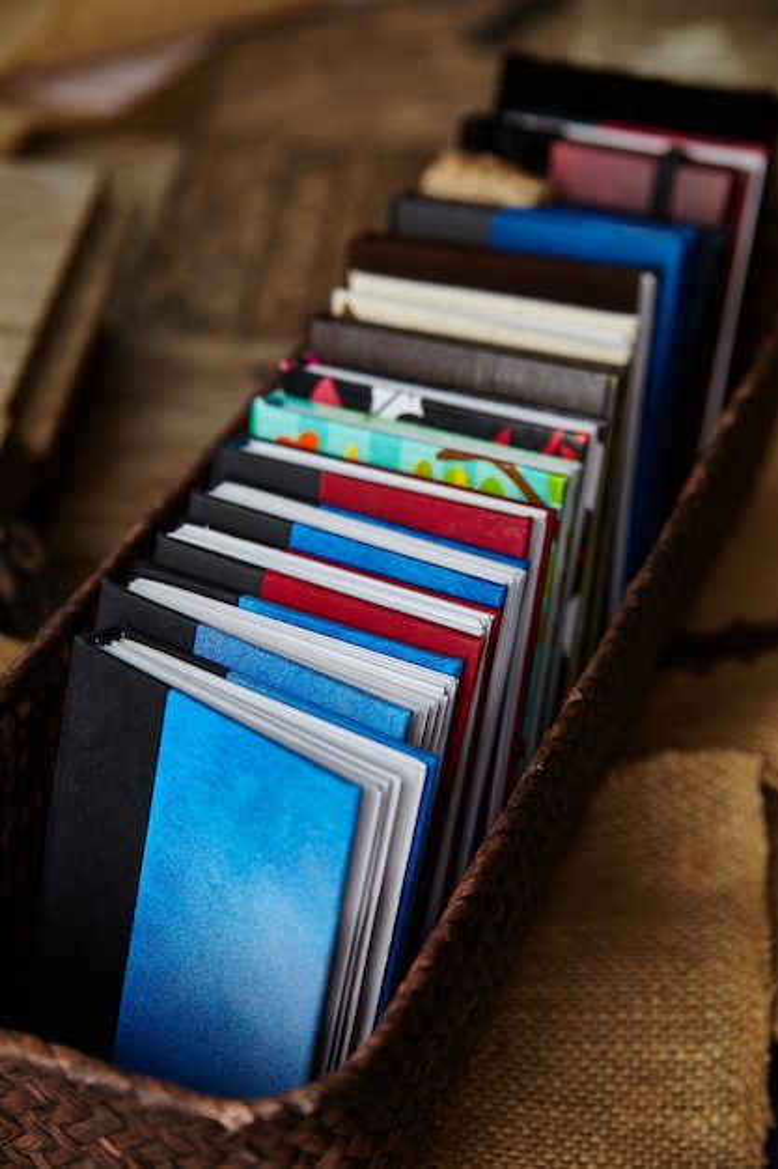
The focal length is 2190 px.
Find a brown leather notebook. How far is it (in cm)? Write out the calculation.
Location: (463, 365)
Opposite edges: (310, 335), (612, 394)
Size in pixels = √((612 − 310)² + (394 − 335)²) = 308 px
True size ≈ 10.7 cm
Depth = focal length × true size / size in pixels = 2190 × 10.7 / 308 = 76.1 cm
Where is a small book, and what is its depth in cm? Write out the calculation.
Location: (215, 873)
Opposite edges: (185, 656), (249, 1093)
Size in pixels = √((249 − 185)² + (1093 − 656)²) = 442 px
True size ≈ 12.9 cm
Depth = focal length × true size / size in pixels = 2190 × 12.9 / 442 = 63.9 cm
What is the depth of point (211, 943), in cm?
64.4
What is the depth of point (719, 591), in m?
0.921
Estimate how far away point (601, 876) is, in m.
0.796
